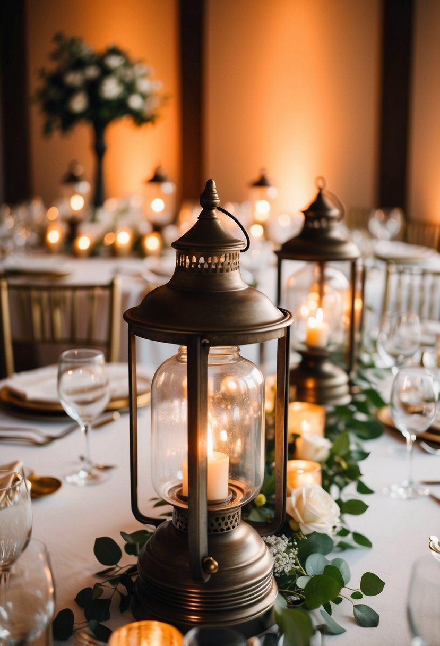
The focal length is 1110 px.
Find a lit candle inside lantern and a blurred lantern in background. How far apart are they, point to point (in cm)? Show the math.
Lit candle inside lantern: at (212, 473), depth: about 122.7 cm
Blurred lantern in background: at (322, 302), depth: about 176.9 cm
Difference in the image plane: about 26.4 cm
Depth difference = 176.9 - 122.7 = 54.2 cm
Distance = sqrt(difference in the image plane^2 + depth difference^2) = sqrt(26.4^2 + 54.2^2) = 60.3 cm
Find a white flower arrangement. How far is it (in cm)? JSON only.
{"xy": [95, 86], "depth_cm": 375.7}
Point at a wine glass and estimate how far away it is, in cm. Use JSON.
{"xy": [84, 401], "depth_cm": 152.4}
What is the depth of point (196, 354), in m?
1.14
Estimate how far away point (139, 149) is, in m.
5.40
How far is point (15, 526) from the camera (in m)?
1.21
